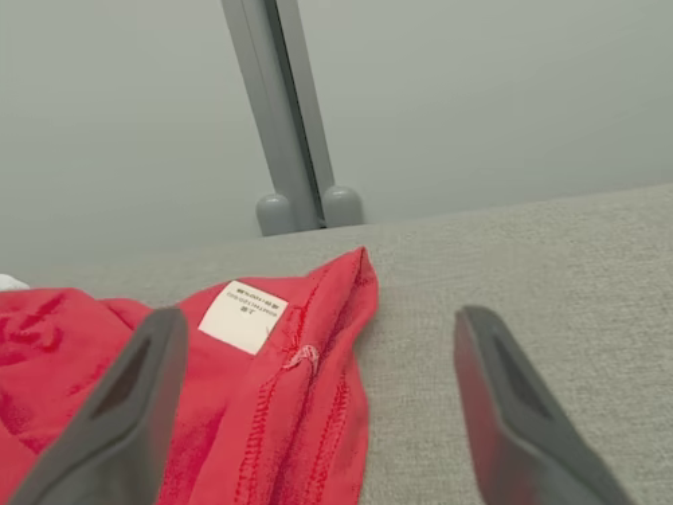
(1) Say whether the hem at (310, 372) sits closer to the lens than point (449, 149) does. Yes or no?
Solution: Yes.
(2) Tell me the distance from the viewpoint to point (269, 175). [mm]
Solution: Approximately 677 mm.
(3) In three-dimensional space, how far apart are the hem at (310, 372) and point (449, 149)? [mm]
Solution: Approximately 461 mm.
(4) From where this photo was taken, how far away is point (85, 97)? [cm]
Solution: Approximately 64.1 cm.
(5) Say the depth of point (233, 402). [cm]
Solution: Approximately 20.4 cm.
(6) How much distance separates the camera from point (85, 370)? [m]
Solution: Approximately 0.250 m.
